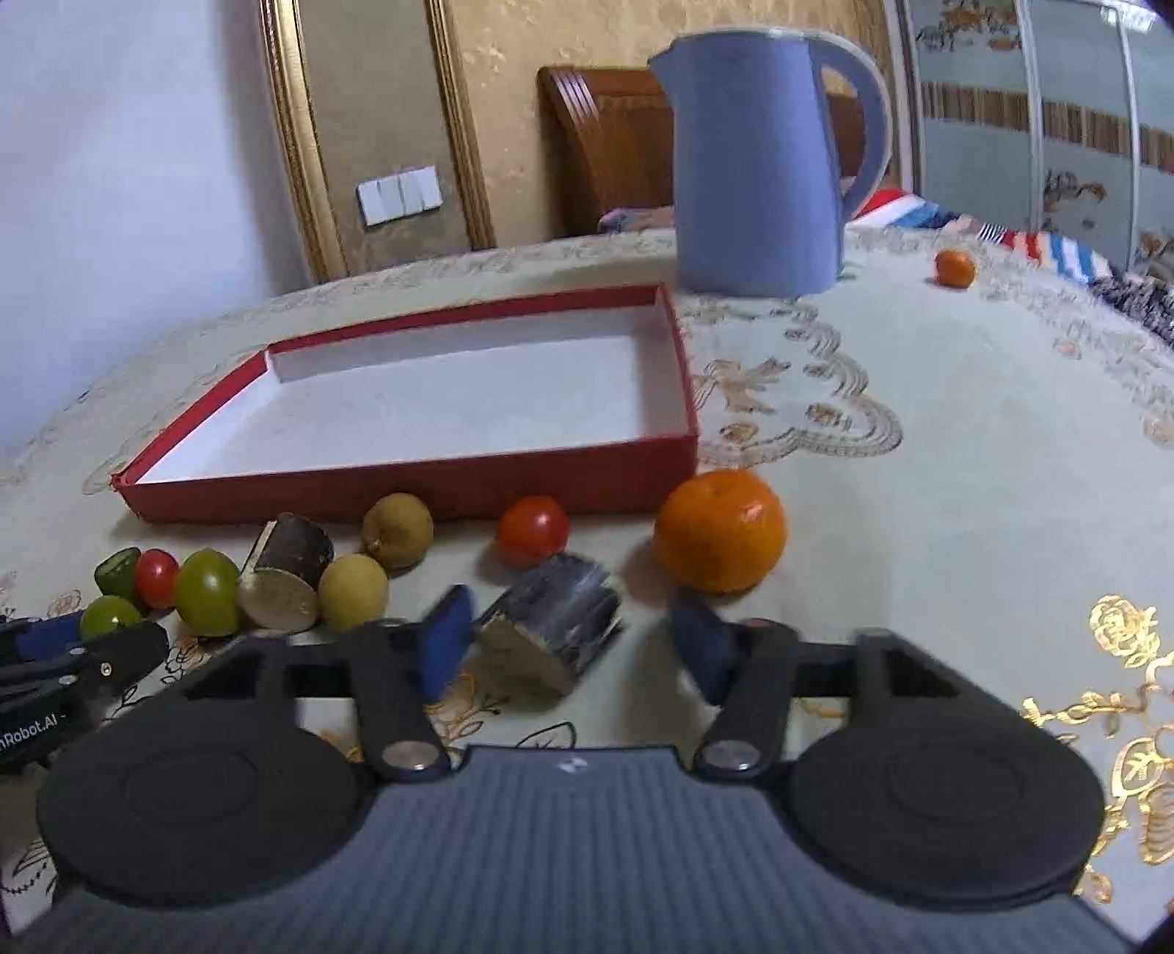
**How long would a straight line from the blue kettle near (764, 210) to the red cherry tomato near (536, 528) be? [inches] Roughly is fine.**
Approx. 13 in

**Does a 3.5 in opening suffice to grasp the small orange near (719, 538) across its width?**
Yep

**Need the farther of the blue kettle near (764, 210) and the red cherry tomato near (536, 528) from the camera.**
The blue kettle

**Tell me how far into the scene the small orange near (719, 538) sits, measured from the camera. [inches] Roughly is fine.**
Approx. 6 in

